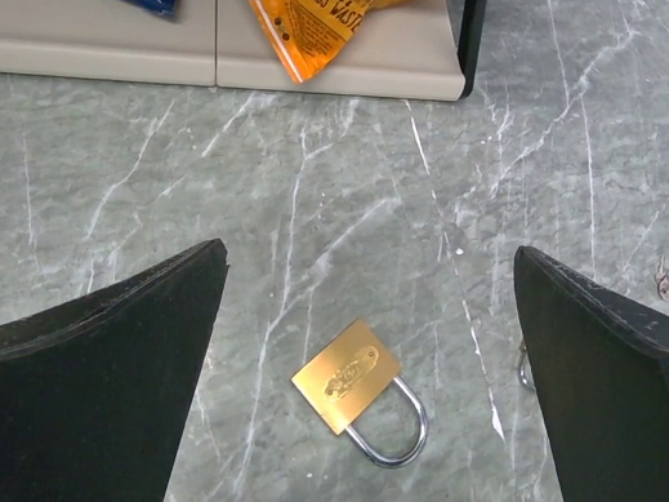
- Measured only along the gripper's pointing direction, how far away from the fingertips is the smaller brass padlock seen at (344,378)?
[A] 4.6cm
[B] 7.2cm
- [A]
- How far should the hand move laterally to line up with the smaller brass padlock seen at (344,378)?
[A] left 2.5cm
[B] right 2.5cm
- [A]
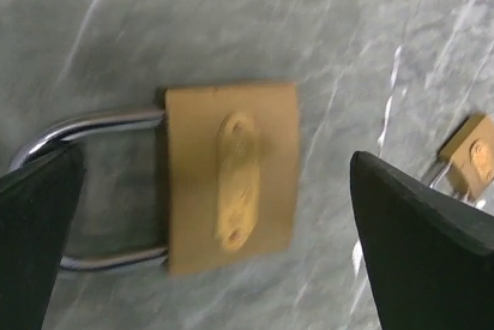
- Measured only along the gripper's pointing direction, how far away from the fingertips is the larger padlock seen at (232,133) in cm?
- 1.2cm.
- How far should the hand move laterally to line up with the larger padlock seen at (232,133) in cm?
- Right 0.6cm.
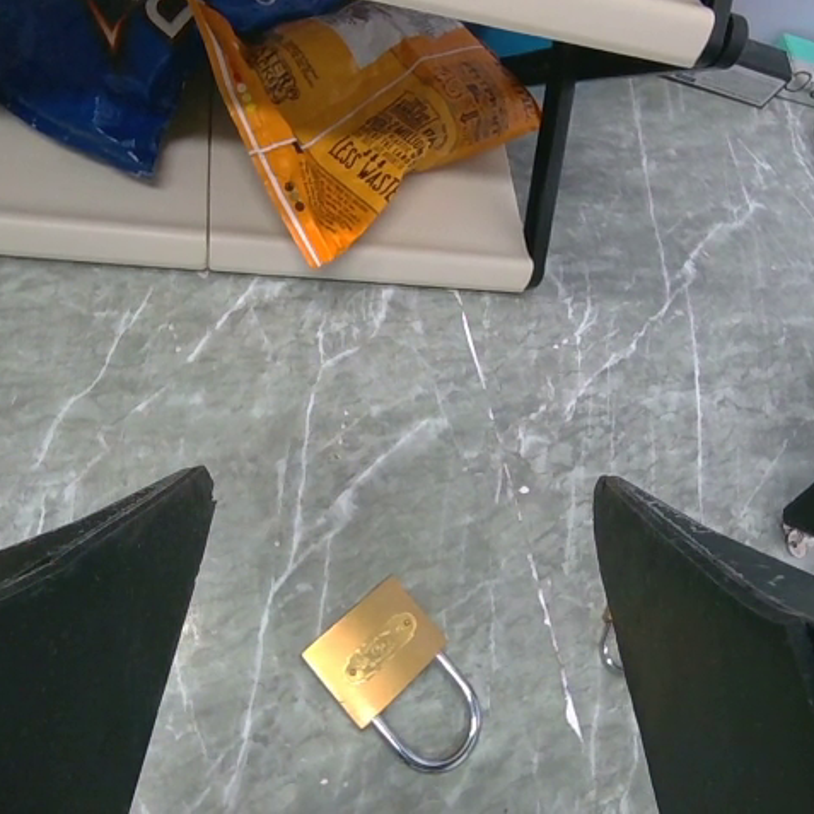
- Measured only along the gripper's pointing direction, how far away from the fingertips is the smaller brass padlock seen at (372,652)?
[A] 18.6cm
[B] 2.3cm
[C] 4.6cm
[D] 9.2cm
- [C]
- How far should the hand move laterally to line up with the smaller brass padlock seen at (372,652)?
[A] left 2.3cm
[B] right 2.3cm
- [A]
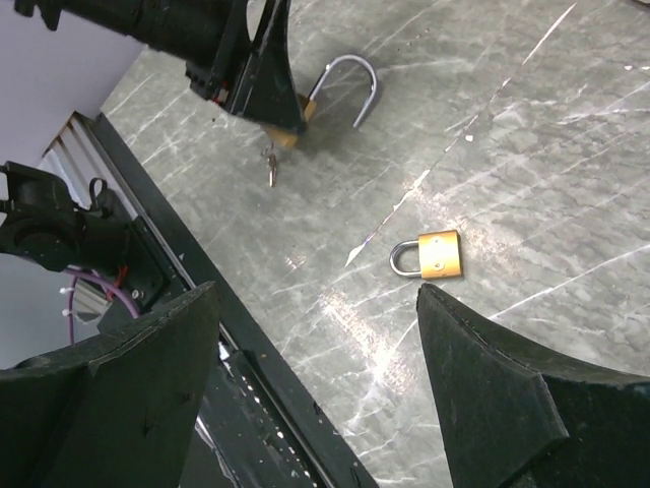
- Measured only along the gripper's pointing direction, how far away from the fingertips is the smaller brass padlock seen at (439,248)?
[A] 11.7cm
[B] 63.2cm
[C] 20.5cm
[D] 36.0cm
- [A]
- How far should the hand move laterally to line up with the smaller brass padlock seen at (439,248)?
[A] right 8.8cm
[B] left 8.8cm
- [A]
